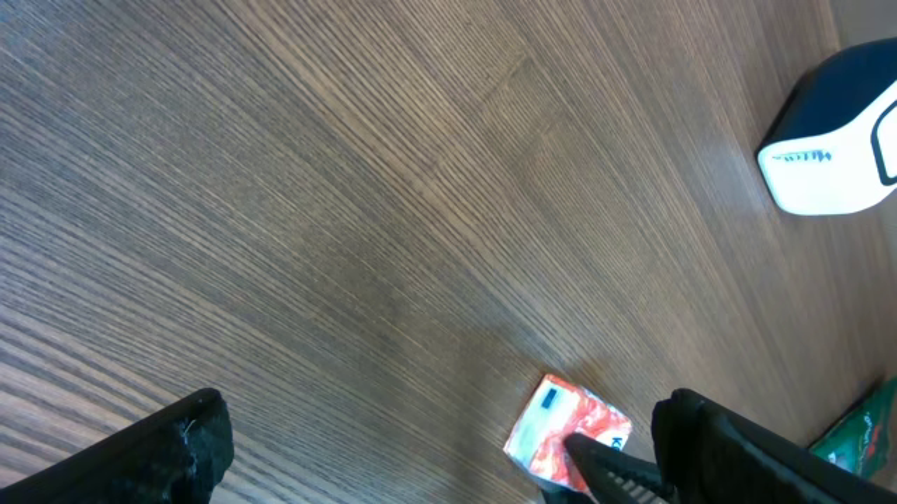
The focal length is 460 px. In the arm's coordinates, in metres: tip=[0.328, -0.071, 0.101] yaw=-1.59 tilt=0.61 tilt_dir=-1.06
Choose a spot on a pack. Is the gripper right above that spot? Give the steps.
Pack: pixel (550, 419)
Where the gripper would land: (307, 293)
Gap right in the picture ≈ 0.137 m
Gap up in the picture ≈ -0.093 m
Picture right, in the arm's axes = (cos(yaw), sin(yaw)) = (cos(-1.59), sin(-1.59)) = (-0.019, -1.000)
Picture up, in the arm's axes = (-sin(yaw), cos(yaw)) = (1.000, -0.019)
Move = gap right · picture right + gap up · picture up = 0.137 · (-0.019, -1.000) + (-0.093) · (1.000, -0.019) = (-0.096, -0.135) m
New position = tip + move = (0.328, -0.071) + (-0.096, -0.135) = (0.232, -0.206) m
Distance to move = √((-0.096)² + (-0.135)²) = 0.166 m
Lined up (within 0.02 m)? 0.166 ≥ 0.02, so no
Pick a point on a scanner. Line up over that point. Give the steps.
Scanner: pixel (834, 133)
Where the gripper would land: (307, 293)
Gap right in the picture ≈ 0.346 m
Gap up in the picture ≈ 0.082 m
Picture right, in the arm's axes = (cos(yaw), sin(yaw)) = (cos(-1.59), sin(-1.59)) = (-0.019, -1.000)
Picture up, in the arm's axes = (-sin(yaw), cos(yaw)) = (1.000, -0.019)
Move = gap right · picture right + gap up · picture up = 0.346 · (-0.019, -1.000) + 0.082 · (1.000, -0.019) = (0.075, -0.348) m
New position = tip + move = (0.328, -0.071) + (0.075, -0.348) = (0.403, -0.419) m
Distance to move = √(0.075² + (-0.348)²) = 0.356 m
Lined up to begin with (within 0.02 m)? 0.356 ≥ 0.02, so no
